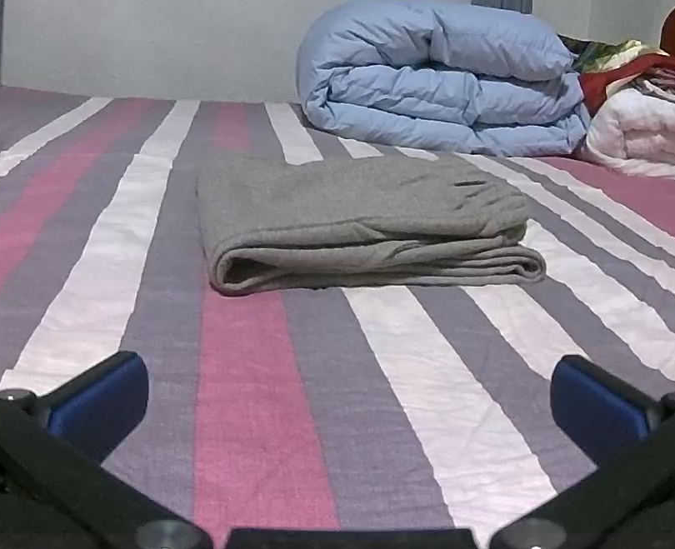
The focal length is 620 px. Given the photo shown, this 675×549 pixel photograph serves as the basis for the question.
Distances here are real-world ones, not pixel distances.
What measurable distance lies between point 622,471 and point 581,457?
0.769 feet

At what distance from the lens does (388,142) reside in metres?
1.06

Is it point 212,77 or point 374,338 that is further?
point 212,77

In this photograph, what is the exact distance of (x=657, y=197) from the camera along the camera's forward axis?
3.012 ft

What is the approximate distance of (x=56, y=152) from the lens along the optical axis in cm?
76.7

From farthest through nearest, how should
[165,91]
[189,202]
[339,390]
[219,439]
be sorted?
1. [165,91]
2. [189,202]
3. [339,390]
4. [219,439]

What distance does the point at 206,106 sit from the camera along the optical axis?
4.114ft

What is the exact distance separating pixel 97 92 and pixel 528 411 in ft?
5.77

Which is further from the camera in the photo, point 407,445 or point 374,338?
point 374,338

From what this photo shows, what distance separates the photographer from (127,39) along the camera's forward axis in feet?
5.59

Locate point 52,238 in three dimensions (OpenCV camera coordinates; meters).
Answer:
(-0.242, -0.027, 0.487)

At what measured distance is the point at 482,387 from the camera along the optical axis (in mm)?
346

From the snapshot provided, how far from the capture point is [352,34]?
1.02 m

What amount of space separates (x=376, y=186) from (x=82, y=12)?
150.9cm

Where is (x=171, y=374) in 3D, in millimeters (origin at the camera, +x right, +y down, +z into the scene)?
(-89, 54, 323)

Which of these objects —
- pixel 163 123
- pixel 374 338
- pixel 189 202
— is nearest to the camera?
pixel 374 338

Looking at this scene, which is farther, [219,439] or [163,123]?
[163,123]

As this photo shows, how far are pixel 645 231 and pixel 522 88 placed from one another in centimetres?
48.2

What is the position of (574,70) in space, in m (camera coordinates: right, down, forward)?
(0.482, -0.409, 1.146)

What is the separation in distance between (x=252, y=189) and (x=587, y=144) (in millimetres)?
835

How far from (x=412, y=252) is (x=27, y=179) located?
1.476 feet

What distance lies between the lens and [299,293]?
0.45m

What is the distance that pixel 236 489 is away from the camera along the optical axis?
24.5 centimetres
